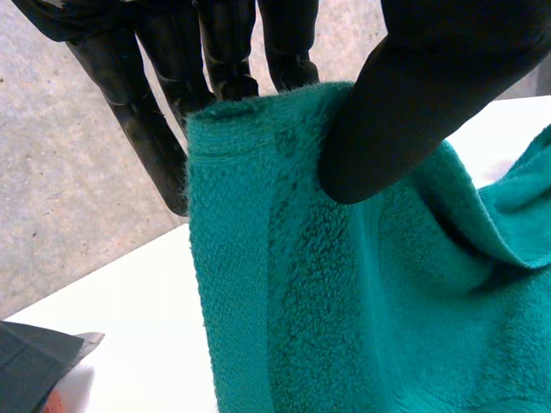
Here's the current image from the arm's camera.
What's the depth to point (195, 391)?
The depth is 26.4 centimeters.
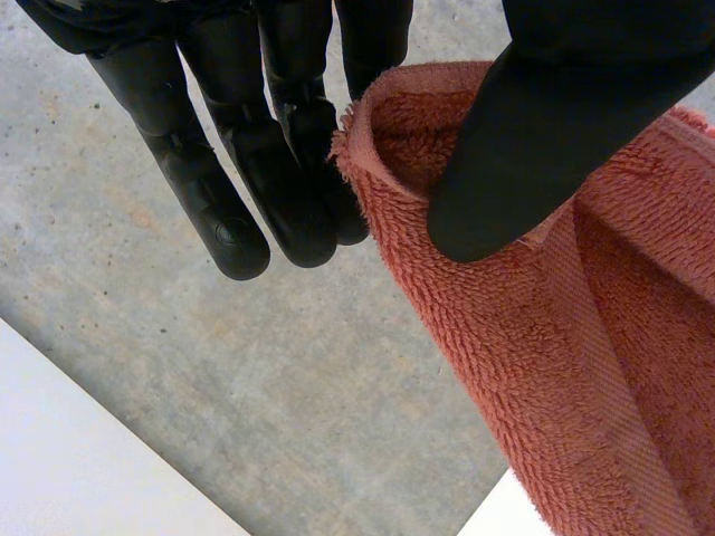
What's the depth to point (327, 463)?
The depth is 57.5 centimeters.
